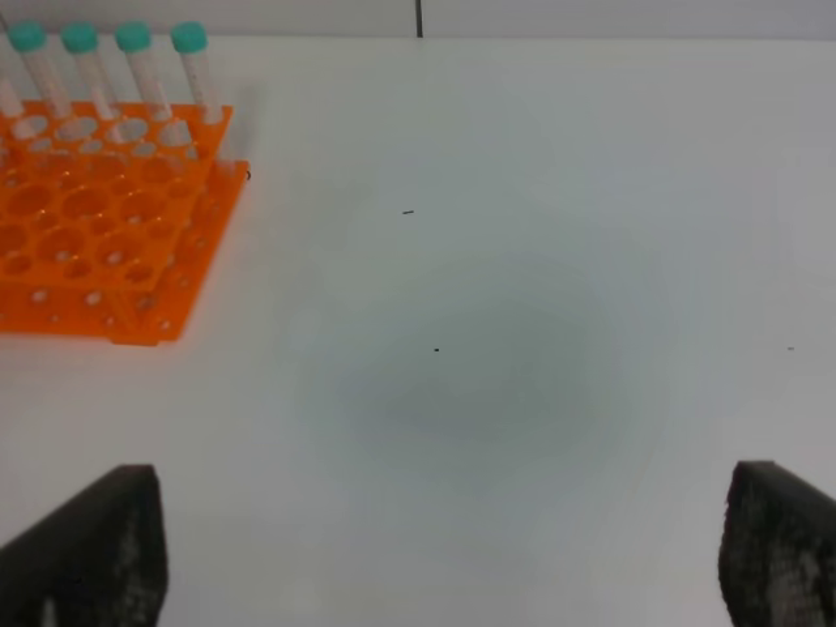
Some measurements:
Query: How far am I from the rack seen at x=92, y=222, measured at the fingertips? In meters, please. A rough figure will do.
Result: The distance separating the rack seen at x=92, y=222 from the fingertips is 0.41 m.
